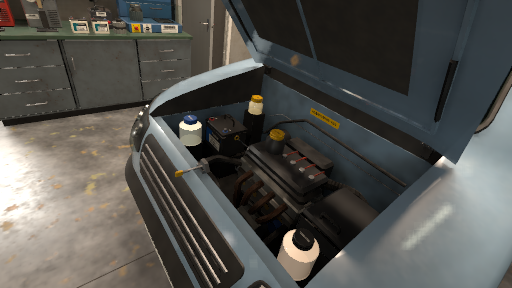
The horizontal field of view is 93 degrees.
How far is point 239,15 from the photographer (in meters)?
1.266

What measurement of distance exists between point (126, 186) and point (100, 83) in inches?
53.99

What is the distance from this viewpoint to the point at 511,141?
911 millimetres

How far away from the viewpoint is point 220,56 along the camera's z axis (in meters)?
4.339

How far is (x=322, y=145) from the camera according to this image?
4.581ft

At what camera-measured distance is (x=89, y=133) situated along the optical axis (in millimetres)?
2555

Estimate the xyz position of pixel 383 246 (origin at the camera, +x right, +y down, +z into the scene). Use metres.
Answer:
(0.354, 0.284, 0.682)

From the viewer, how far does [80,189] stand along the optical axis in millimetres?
1936

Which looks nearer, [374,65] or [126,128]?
[374,65]

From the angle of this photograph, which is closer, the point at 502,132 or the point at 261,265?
the point at 261,265

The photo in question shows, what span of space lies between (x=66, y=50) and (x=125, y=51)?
0.521 metres

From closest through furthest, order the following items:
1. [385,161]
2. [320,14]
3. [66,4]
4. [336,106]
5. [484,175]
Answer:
[320,14], [484,175], [385,161], [336,106], [66,4]

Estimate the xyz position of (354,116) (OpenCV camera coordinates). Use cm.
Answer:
(47.9, -13.4, 119.7)

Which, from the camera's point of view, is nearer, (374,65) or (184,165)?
(374,65)

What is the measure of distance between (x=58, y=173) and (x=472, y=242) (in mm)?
2627

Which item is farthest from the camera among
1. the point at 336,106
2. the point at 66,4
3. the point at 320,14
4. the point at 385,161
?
the point at 66,4

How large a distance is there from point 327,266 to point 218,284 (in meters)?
0.328

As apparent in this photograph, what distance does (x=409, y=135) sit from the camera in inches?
40.14

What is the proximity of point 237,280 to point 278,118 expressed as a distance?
1.109 meters

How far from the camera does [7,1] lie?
2.296 meters

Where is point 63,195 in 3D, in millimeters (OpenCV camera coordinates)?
(-1462, 391, 1867)

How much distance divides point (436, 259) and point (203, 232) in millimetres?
684

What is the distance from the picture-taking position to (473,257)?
679 mm
